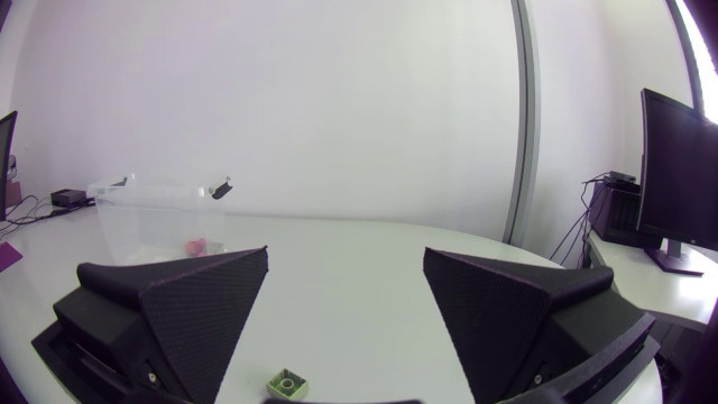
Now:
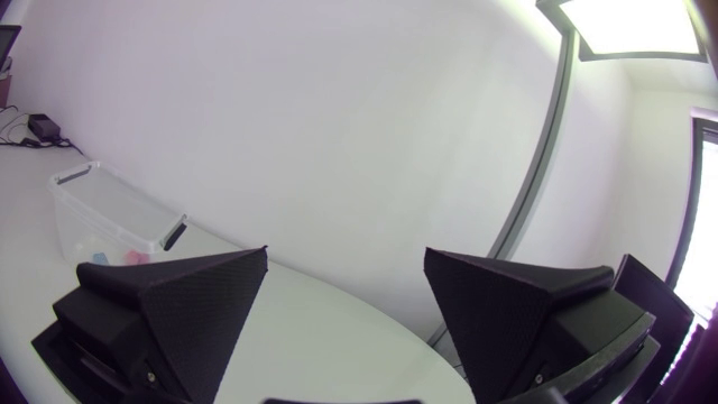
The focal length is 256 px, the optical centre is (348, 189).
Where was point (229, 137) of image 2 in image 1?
[246, 120]
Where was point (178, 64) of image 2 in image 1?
[178, 82]
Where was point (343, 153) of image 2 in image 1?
[352, 93]
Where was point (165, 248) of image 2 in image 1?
[214, 196]
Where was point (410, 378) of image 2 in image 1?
hidden
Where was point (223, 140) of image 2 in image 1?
[242, 125]
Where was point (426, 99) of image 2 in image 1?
[404, 24]
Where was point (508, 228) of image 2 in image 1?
[525, 99]
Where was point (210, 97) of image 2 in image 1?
[217, 95]
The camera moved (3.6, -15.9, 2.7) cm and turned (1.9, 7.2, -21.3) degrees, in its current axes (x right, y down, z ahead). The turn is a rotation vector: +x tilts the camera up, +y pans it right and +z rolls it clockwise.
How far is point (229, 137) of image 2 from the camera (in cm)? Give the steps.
In image 1: (246, 120)
Lens distortion: too large to triangulate
Estimated depth: about 68.1 cm
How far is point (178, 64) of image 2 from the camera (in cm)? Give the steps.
In image 1: (178, 82)
Lens distortion: too large to triangulate
Estimated depth: about 60.6 cm
